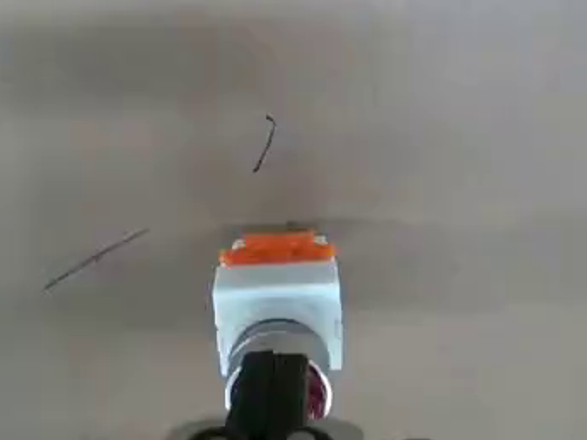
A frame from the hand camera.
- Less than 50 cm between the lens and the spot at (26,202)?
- Yes.
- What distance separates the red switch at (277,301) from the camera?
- Maybe 18.7 cm.
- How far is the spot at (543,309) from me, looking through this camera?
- The depth is 24.6 cm.
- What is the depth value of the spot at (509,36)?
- It's about 21.2 cm away.
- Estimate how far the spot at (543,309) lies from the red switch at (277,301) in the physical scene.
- Somewhere around 11.4 cm.
